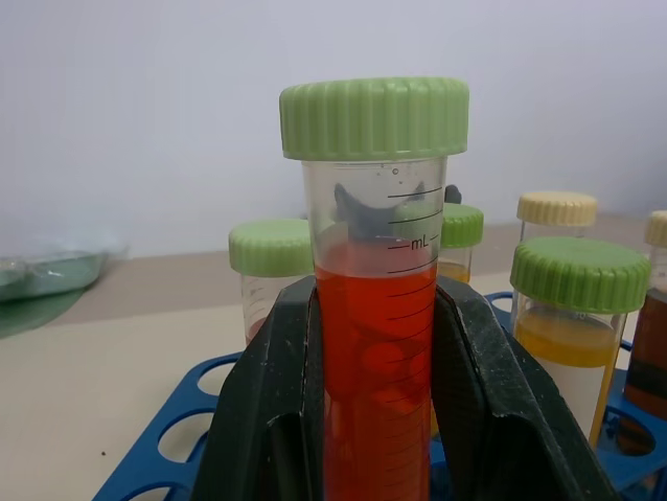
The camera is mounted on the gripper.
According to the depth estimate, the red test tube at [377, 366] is 3.2 inches from the camera.
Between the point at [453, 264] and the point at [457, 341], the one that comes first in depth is the point at [457, 341].
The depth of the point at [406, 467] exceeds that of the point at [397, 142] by 1.0 inches.
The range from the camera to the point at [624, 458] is 5.5 inches.
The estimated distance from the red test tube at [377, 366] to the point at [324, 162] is 1.6 inches.
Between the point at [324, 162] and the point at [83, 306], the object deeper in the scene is the point at [83, 306].
